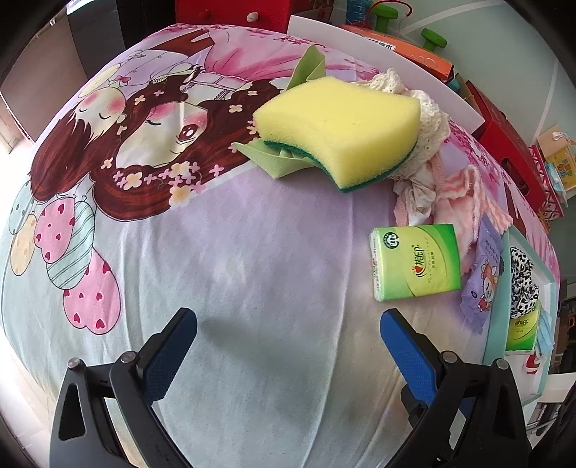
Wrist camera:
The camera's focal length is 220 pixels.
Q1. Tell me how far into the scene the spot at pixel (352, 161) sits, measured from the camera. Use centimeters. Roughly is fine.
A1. 9 centimeters.

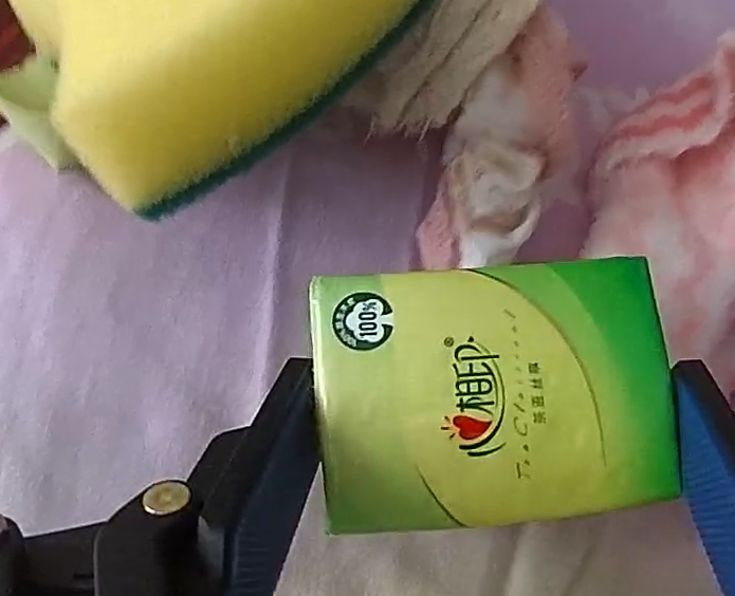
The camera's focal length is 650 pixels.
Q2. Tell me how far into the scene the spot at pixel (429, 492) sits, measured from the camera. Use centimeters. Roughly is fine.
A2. 11 centimeters.

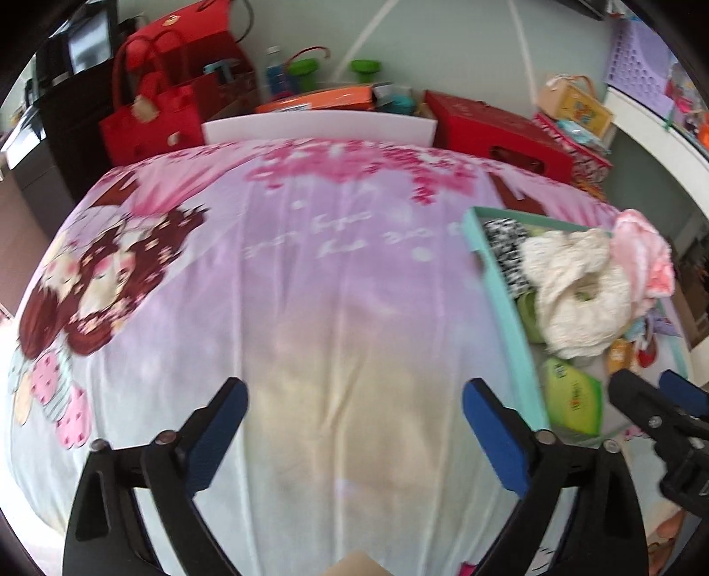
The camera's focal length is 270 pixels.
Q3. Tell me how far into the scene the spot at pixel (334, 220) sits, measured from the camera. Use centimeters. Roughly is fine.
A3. 25 centimeters.

